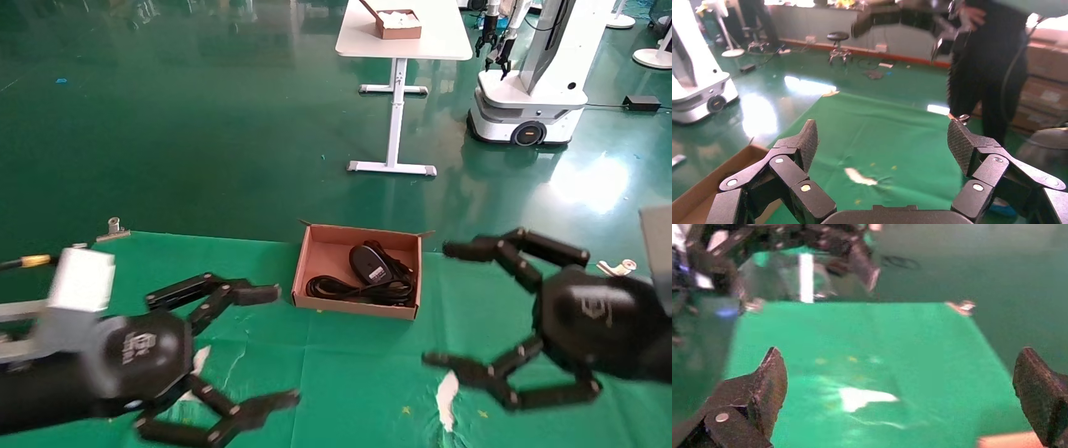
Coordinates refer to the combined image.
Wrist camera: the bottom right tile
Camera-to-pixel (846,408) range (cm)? Around 65.4 cm
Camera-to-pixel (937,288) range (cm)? Around 271.0 cm
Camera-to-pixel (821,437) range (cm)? Around 59.9 cm
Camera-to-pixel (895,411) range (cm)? Around 65.9 cm
